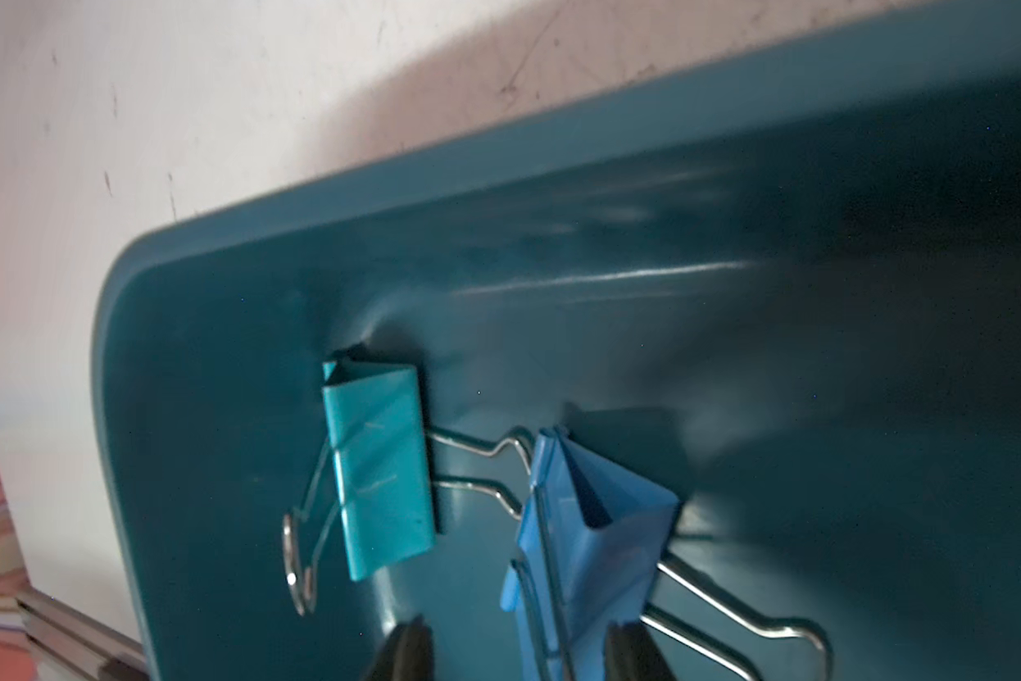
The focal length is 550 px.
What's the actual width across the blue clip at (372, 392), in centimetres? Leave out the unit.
2.5
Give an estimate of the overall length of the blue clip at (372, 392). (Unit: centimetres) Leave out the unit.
5.5
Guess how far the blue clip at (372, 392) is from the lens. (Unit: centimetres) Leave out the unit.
15.0
